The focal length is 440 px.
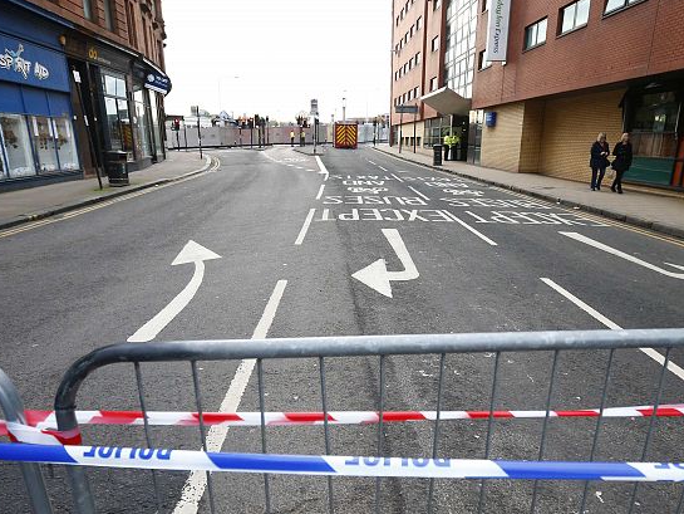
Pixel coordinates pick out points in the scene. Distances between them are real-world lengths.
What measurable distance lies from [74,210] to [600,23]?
18.3 meters

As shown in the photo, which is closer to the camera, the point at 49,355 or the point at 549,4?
the point at 49,355

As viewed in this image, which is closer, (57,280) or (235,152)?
(57,280)

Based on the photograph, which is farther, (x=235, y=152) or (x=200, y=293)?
(x=235, y=152)

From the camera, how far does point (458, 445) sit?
2.84 m

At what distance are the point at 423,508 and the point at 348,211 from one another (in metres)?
9.23

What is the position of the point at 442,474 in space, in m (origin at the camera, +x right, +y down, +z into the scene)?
(0.32, 0.69, 1.40)

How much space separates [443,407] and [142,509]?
203 centimetres

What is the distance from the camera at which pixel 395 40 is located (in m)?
58.3

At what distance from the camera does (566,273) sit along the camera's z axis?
21.1ft

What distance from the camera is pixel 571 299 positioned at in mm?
5375

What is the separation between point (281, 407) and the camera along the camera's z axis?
320 centimetres

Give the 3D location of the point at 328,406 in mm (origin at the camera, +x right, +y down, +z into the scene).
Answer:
(-105, 1146, 3371)

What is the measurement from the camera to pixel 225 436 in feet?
9.56

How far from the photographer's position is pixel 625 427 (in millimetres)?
3026

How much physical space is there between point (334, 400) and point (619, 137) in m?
18.2

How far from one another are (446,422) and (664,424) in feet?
5.07

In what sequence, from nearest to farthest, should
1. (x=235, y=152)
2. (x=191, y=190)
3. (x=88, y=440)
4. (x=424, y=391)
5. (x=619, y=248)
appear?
1. (x=88, y=440)
2. (x=424, y=391)
3. (x=619, y=248)
4. (x=191, y=190)
5. (x=235, y=152)

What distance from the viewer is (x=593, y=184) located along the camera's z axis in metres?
15.7

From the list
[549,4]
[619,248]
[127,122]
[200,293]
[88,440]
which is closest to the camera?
[88,440]

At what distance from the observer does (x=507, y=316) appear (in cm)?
485

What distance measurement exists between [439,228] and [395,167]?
713 inches

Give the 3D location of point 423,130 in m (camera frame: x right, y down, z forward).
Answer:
(8.30, -12.89, 44.08)
